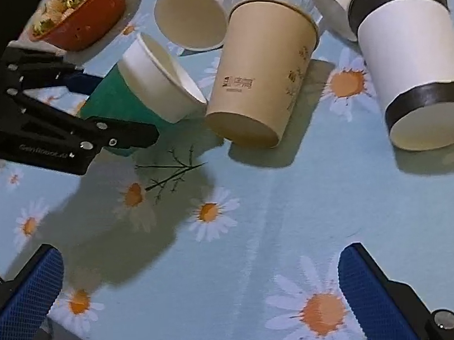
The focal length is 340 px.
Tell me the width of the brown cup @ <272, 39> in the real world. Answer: ~5.4 centimetres.
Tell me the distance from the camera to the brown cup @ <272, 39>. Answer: ~20.3 centimetres.
